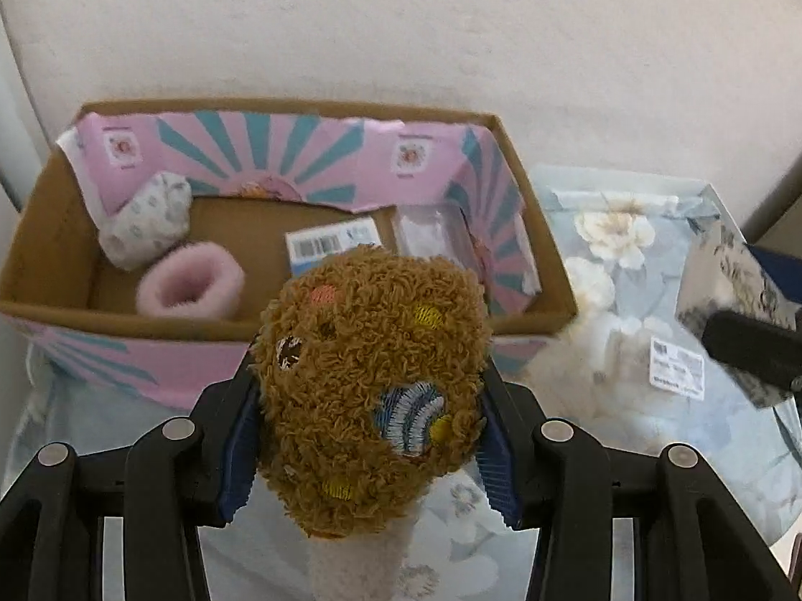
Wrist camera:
[request] To pick up the brown plush toy, how wide is it across in centimeters?
[reply] roughly 5.0 cm
